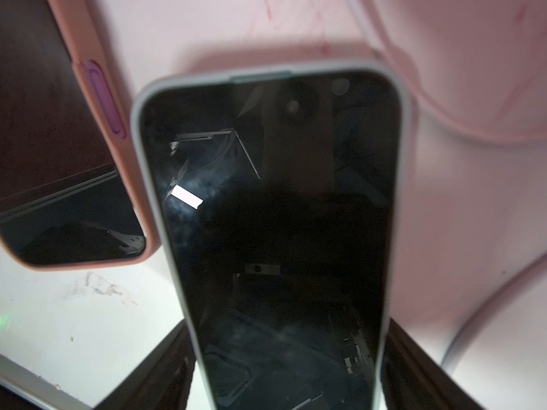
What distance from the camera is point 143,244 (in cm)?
8.7

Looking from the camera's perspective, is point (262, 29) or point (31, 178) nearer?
point (262, 29)

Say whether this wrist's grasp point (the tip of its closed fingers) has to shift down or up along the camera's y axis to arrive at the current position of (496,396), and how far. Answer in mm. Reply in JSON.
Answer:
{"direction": "down", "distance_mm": 27}

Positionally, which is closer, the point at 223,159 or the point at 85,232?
the point at 223,159

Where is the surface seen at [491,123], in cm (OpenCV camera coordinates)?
(6.1, -2.1, 6.1)

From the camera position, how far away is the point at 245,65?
66 millimetres

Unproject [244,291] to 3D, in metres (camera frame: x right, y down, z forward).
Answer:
(-0.010, 0.028, 0.080)

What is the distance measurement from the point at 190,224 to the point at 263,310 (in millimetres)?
37

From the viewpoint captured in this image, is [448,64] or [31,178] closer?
[448,64]

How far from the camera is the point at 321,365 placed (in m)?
0.088

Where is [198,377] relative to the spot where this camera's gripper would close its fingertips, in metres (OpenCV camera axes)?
(-0.044, 0.034, 0.027)

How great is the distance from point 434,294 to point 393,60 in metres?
0.076

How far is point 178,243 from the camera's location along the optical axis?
0.247 ft

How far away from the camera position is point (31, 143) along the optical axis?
79 mm

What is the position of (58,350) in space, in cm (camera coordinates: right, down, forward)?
(-12.3, 7.8, 13.9)

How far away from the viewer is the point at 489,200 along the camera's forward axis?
0.223 feet

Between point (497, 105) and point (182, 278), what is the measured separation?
10.5cm

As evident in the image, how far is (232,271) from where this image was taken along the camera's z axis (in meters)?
0.078

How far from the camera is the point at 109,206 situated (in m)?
0.084

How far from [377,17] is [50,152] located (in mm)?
107

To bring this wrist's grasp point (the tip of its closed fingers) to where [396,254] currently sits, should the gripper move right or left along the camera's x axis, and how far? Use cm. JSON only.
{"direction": "right", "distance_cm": 3.9}

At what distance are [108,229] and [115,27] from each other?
61 millimetres

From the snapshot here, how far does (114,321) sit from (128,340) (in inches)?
0.49

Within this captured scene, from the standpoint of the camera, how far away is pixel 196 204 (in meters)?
0.071

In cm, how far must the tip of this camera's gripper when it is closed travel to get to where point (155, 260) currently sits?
6.2
